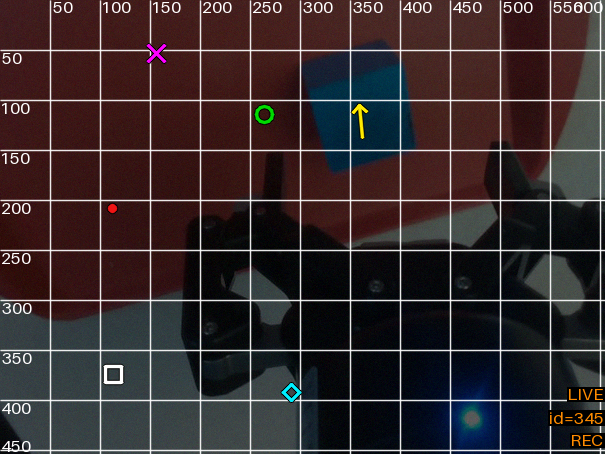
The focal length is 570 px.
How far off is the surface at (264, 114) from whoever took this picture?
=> 0.346 m
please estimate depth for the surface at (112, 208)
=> 0.371 m
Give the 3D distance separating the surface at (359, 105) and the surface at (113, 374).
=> 0.296 m
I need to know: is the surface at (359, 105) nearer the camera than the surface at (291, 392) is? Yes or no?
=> yes
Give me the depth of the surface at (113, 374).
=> 0.454 m
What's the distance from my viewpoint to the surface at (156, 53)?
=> 0.321 m
